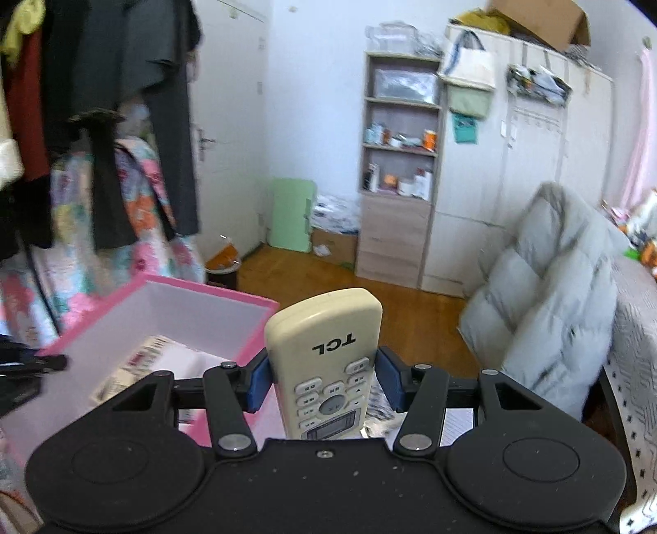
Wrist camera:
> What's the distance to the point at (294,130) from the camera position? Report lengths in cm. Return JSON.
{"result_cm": 204.7}
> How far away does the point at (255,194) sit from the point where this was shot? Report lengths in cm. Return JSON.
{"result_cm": 224.3}
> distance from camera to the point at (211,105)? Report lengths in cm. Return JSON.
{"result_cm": 149.6}
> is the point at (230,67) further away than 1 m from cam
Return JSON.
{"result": true}
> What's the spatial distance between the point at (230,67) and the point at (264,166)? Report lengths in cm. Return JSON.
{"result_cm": 87.1}
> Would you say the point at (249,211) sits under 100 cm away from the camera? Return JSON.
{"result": false}
